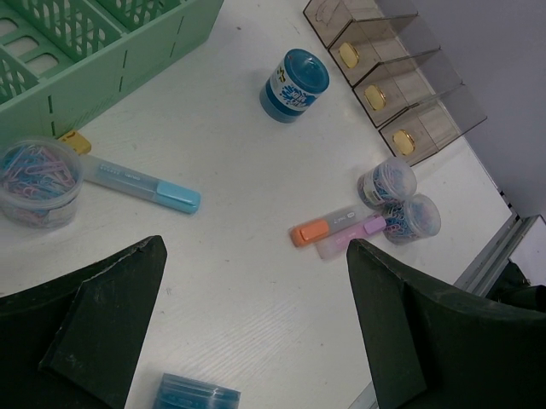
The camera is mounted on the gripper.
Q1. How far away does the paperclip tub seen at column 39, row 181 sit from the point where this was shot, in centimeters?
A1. Approximately 25.4 centimeters.

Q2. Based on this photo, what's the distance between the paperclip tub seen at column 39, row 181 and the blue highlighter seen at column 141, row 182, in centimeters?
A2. Best guess: 8.4 centimeters.

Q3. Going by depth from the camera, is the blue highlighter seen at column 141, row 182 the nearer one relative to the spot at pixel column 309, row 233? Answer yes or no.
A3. yes

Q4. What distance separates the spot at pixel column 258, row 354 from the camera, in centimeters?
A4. Looks like 32.9 centimeters.

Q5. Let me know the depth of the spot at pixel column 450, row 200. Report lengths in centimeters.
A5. Depth: 57.5 centimeters.

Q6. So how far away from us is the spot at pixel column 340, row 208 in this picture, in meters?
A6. About 0.448 meters.

